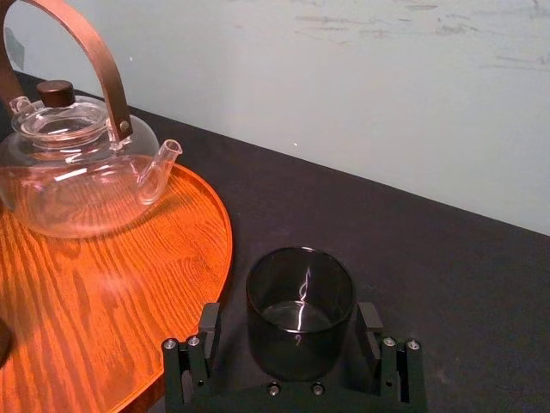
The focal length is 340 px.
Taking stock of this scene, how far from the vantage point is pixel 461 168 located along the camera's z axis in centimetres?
36.1

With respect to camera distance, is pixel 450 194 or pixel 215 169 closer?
pixel 450 194

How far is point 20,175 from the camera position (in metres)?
0.275

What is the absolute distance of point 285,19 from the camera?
14.46 inches

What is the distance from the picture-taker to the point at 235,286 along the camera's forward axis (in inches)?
10.92

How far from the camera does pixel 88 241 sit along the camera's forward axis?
1.010 ft

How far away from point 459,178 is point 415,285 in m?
0.153

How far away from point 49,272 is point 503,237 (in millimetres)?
420

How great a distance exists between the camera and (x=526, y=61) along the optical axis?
0.945 ft

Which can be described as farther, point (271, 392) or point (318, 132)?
point (318, 132)

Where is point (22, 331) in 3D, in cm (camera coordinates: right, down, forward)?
(-17.8, 8.4, 23.5)

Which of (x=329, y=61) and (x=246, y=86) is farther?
(x=246, y=86)

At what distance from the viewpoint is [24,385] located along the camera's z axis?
8.11 inches

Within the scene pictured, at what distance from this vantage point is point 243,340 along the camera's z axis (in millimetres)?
240

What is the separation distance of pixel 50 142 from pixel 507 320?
387 millimetres

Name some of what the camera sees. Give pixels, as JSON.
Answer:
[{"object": "glass", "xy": [300, 308]}]

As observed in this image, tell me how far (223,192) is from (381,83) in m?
0.205

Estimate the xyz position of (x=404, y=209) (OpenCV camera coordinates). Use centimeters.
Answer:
(13.9, -0.2, 36.8)
